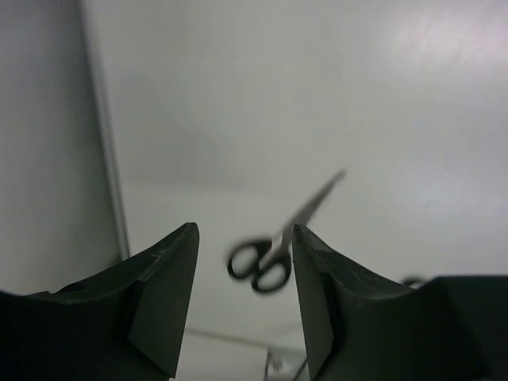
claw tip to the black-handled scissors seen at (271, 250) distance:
17.7 centimeters.
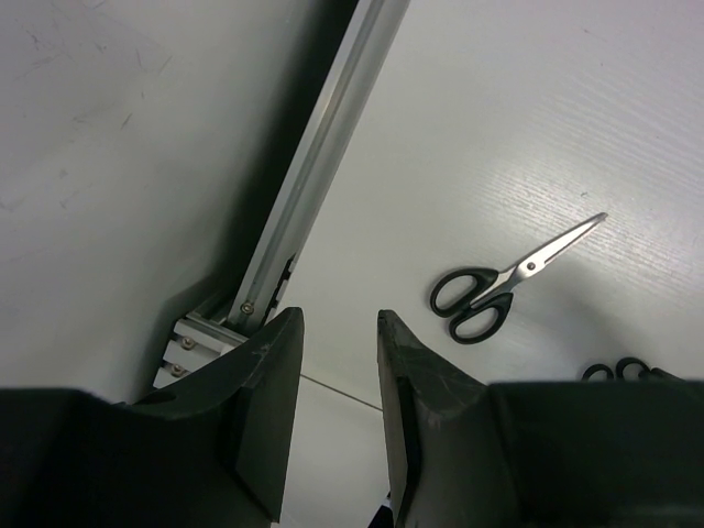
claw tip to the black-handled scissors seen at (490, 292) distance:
23.7 centimeters.
